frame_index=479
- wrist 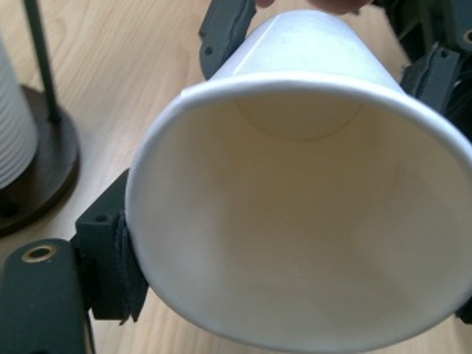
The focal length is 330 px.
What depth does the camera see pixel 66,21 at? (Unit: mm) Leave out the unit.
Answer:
276
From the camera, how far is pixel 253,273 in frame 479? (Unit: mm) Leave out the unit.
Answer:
84
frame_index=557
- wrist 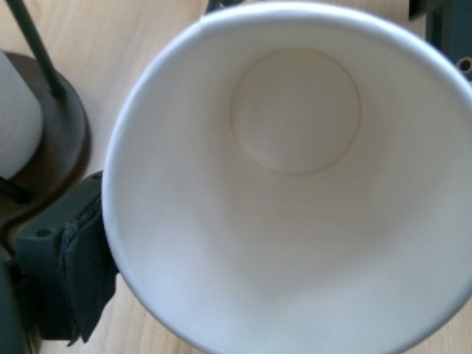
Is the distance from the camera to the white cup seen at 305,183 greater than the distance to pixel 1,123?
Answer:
Nope
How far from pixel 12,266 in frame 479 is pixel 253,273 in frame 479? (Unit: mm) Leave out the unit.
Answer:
51
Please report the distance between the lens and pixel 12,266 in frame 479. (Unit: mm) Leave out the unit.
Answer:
58
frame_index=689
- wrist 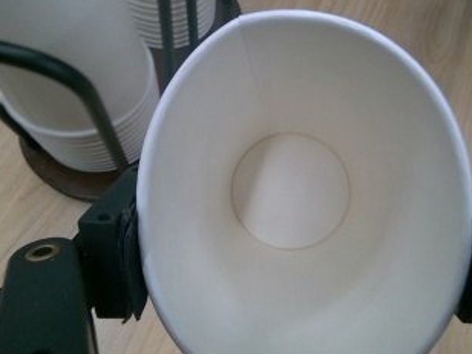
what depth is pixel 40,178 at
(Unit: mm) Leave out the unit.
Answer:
209
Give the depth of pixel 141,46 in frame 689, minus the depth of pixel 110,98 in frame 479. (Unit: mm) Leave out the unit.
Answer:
-82
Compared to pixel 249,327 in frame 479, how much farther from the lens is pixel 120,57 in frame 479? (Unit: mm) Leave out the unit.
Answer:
193
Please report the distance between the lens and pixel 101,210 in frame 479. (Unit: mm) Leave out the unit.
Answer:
68
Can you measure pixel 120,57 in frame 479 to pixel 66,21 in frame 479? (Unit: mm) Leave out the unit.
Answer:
56
